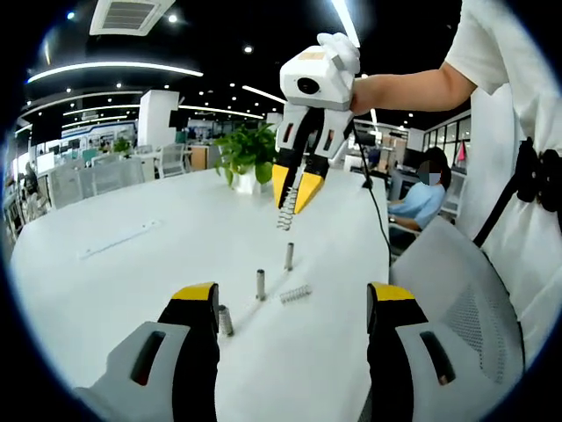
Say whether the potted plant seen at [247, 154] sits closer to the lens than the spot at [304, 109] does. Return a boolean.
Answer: False
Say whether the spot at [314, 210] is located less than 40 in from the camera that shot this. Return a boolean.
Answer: True
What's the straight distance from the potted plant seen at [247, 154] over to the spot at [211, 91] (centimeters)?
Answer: Approximately 547.4 cm
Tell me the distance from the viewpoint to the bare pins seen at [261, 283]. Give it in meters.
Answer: Approximately 0.256 m
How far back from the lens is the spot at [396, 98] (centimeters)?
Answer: Approximately 21.3 cm
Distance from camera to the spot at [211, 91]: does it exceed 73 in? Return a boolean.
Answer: True
